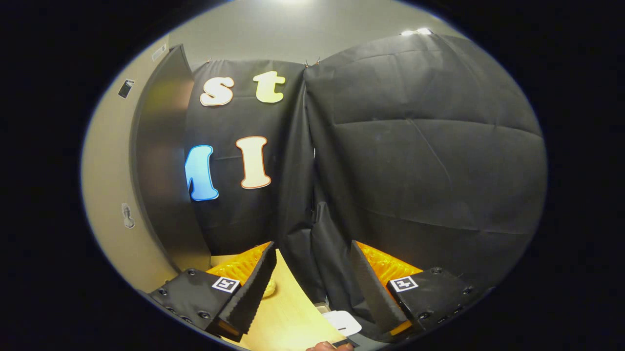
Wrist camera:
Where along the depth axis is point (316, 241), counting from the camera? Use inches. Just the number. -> 29.7
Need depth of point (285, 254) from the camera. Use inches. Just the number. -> 33.1
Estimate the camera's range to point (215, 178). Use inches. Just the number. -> 25.1
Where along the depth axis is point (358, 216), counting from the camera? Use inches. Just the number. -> 22.2
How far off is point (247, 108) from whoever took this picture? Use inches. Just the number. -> 26.5
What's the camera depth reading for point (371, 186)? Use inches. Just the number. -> 19.9
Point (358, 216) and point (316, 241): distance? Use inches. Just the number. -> 12.6
